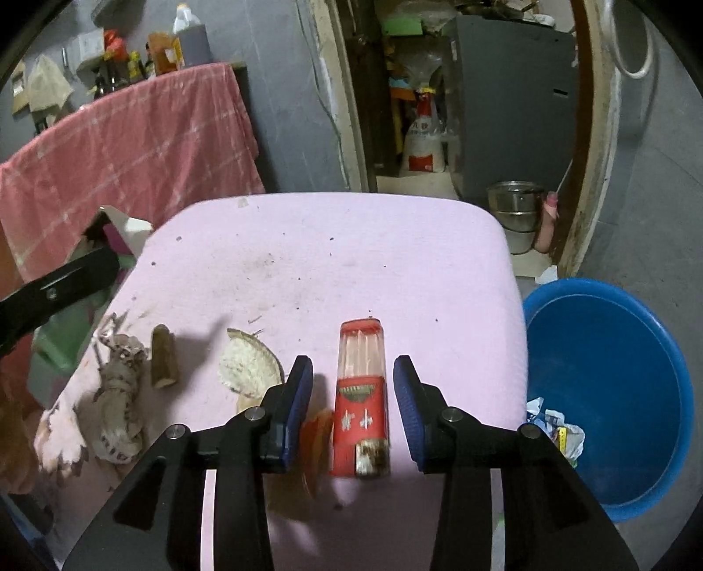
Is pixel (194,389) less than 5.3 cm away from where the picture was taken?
No
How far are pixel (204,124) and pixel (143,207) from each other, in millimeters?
224 mm
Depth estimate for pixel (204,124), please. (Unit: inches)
16.3 in
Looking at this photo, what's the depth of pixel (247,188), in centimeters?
58.4 cm
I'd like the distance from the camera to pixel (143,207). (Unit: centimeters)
33.0 cm
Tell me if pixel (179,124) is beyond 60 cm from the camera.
No
